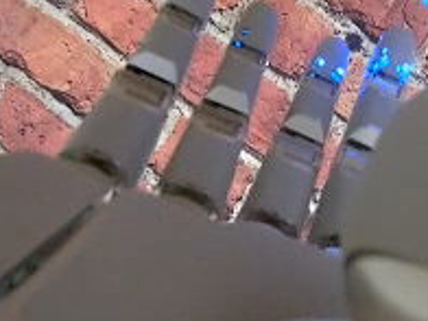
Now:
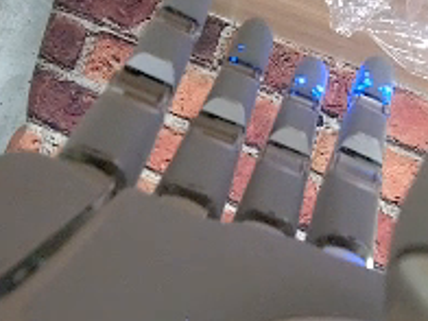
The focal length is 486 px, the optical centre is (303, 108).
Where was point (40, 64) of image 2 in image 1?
out of view
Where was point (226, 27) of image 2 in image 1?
out of view
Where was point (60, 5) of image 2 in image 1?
out of view
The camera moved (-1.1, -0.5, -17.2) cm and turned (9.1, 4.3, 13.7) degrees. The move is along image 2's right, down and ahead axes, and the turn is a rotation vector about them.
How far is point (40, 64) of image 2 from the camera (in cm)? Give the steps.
Match in image 1: out of view, so can't triangulate
Depth: about 61.6 cm
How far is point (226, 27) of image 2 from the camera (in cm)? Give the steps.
Match in image 1: out of view, so can't triangulate
Depth: about 61.7 cm
